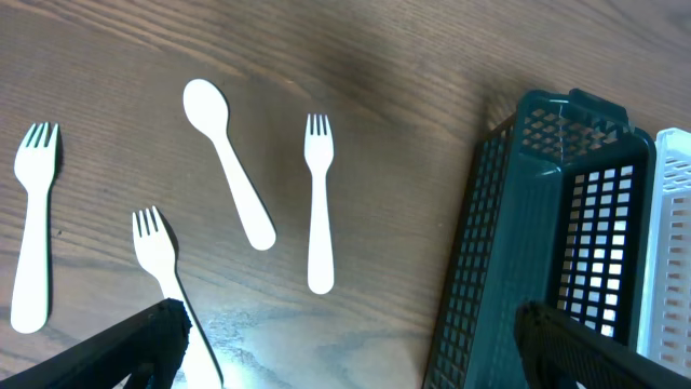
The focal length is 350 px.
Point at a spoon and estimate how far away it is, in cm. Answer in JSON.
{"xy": [205, 103], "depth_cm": 30.6}
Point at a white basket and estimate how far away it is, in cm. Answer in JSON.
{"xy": [665, 308], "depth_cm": 34.9}
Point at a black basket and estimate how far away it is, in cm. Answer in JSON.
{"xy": [553, 231], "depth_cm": 35.0}
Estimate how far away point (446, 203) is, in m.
0.336
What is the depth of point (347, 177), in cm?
32.1
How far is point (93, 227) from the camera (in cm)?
27.6
